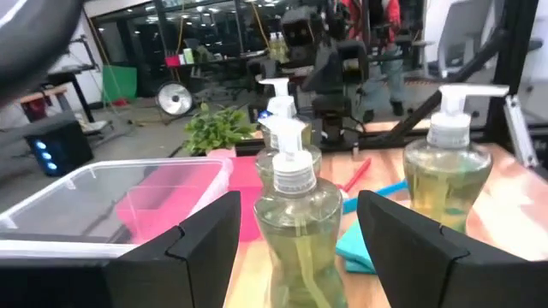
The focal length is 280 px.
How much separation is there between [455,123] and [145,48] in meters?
5.49

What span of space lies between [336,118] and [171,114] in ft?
11.93

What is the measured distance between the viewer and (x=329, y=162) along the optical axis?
2.121 feet

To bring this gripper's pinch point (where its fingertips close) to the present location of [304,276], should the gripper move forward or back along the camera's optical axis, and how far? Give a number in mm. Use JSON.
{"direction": "forward", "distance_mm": 79}

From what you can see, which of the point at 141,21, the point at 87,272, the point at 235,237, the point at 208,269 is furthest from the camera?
the point at 141,21

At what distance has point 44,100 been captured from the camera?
3262 millimetres

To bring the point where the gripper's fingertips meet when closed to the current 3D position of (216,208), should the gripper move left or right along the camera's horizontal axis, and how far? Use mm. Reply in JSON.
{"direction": "left", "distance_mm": 29}

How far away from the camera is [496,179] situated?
50.1 cm

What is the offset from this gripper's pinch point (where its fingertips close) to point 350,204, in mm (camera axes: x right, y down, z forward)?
(118, 64, 366)

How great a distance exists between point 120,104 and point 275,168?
580.8 centimetres

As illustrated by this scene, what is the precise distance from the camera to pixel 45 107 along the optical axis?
331.4cm

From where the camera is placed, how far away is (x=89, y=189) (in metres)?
0.42

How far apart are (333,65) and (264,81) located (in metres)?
0.11

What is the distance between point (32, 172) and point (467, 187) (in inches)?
162.28

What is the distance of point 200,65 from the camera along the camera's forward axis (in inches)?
162.49

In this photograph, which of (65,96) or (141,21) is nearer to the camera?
(65,96)

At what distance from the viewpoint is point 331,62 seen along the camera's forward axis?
409mm

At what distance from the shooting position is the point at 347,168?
61.4cm

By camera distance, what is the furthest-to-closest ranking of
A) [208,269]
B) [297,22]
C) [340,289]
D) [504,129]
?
[504,129]
[297,22]
[340,289]
[208,269]

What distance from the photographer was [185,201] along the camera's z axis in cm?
44.7

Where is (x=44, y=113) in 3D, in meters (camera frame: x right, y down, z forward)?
(-2.795, -0.521, 3.304)

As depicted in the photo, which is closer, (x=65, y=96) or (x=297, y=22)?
(x=297, y=22)

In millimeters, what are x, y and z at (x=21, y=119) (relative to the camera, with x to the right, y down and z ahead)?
(-3046, -446, 3286)

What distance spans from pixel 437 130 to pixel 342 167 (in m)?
0.42

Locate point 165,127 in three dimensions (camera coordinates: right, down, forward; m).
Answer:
(-1.564, -0.407, 3.926)

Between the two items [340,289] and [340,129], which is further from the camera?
[340,129]

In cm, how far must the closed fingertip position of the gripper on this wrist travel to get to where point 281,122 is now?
9.8
